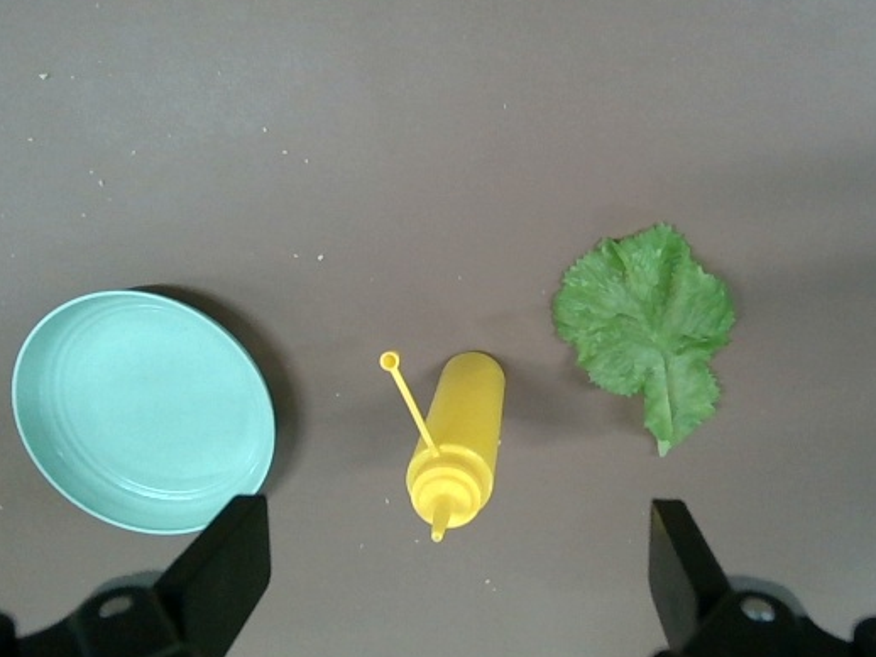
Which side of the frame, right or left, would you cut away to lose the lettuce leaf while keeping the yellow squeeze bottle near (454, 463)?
right

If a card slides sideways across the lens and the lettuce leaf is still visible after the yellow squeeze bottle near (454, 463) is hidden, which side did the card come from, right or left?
left

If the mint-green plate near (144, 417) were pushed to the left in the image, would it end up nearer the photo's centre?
no

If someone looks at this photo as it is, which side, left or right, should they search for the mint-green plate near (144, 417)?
left

